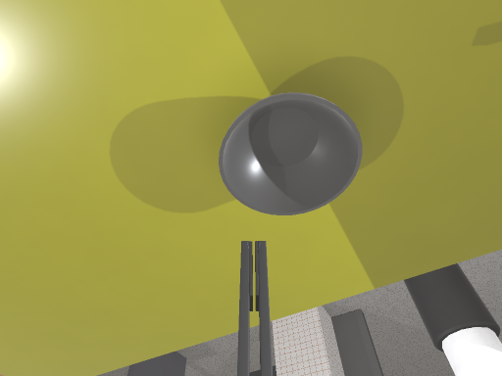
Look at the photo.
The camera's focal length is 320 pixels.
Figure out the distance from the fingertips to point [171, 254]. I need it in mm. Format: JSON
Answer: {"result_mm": 251}
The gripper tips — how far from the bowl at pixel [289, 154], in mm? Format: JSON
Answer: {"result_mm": 160}
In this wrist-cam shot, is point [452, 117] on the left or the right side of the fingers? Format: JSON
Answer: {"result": "right"}
